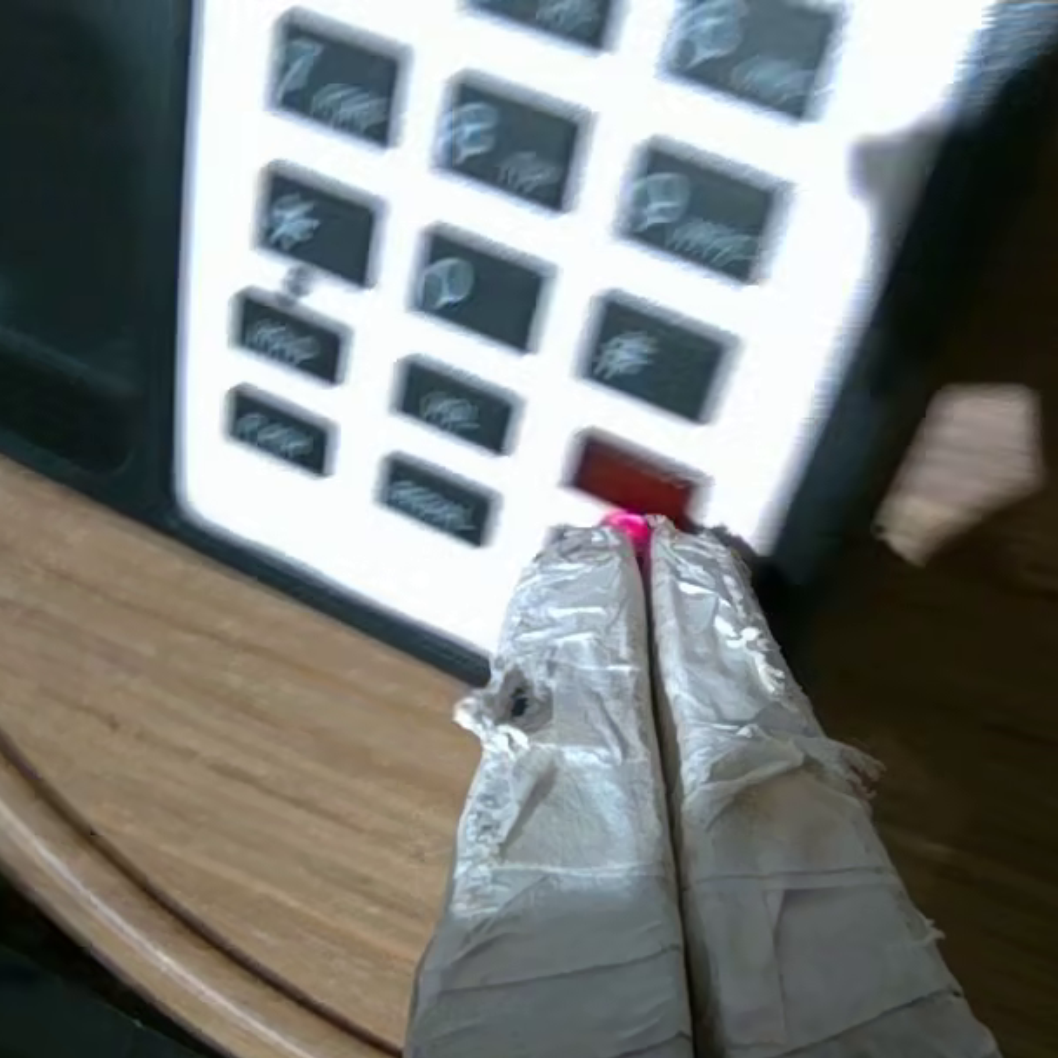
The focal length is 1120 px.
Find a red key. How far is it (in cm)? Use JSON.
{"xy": [632, 474], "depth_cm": 11.6}
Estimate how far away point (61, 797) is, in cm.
21.3
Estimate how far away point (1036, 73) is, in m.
0.088
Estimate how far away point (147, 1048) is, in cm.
42.2
